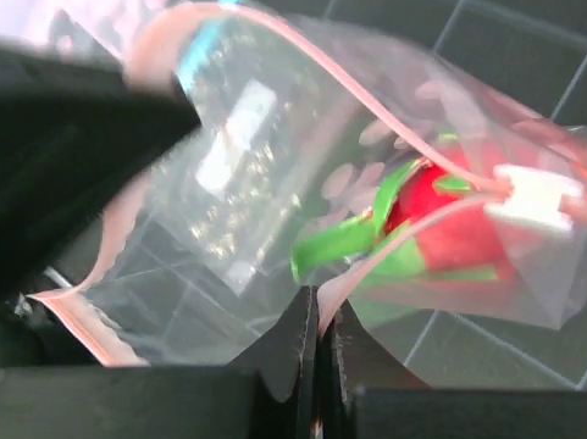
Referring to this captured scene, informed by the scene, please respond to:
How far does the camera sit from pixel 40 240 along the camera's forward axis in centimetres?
13.6

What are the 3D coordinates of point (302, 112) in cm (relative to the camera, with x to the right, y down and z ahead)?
(0.8, -9.1, 41.4)

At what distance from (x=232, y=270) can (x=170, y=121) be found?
1.008ft

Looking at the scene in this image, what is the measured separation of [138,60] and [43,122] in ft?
0.109

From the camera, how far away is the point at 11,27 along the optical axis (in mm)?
598

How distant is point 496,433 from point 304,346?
6.4cm

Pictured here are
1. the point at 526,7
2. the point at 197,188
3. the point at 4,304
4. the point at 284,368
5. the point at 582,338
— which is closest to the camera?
the point at 284,368

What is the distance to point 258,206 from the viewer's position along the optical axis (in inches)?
16.96

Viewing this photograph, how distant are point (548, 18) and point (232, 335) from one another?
14.37 inches

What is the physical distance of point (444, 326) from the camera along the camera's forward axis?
1.165 feet

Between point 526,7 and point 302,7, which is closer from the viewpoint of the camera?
point 526,7

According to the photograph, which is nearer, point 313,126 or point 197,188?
point 313,126

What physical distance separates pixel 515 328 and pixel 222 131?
30.2 cm

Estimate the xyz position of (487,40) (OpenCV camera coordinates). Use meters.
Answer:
(0.148, -0.136, 0.358)

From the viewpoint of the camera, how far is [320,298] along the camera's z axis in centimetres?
12.6

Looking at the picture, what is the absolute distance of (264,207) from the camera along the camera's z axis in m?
0.428

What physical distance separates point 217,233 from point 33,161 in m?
0.327

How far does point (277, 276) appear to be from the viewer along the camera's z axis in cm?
42.3

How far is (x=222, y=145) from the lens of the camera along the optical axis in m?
0.452

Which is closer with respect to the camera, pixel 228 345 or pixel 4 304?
pixel 4 304

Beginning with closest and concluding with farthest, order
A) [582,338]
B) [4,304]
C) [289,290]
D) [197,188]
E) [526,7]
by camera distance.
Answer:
1. [4,304]
2. [582,338]
3. [526,7]
4. [289,290]
5. [197,188]

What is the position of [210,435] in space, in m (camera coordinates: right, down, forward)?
(-0.005, 0.014, 0.031)

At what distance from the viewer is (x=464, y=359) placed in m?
0.347
